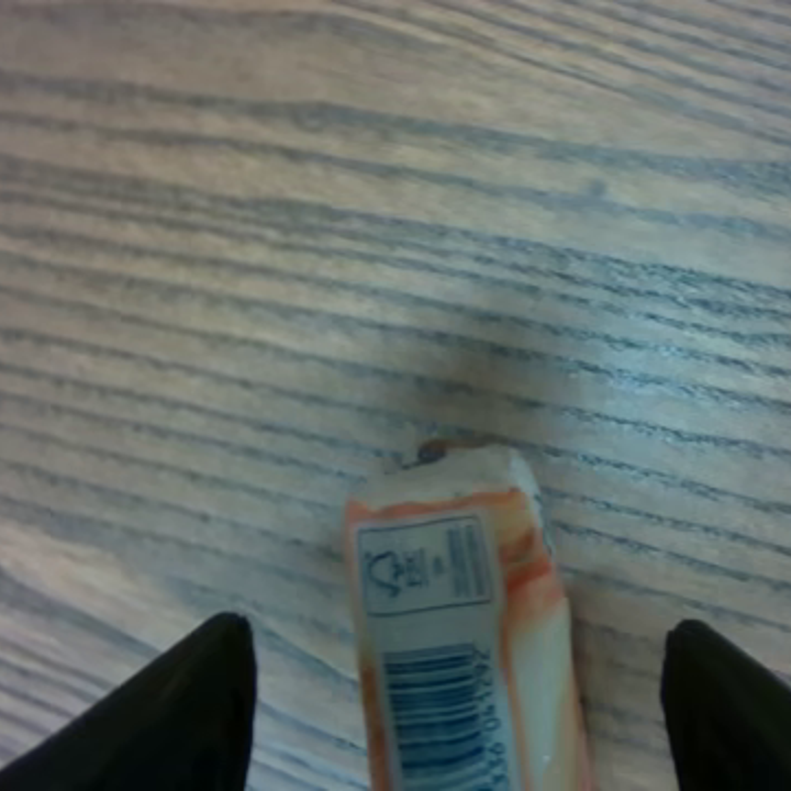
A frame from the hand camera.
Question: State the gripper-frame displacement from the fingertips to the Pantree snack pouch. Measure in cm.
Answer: That's 0.0 centimetres left, 1.4 centimetres up and 0.7 centimetres back.

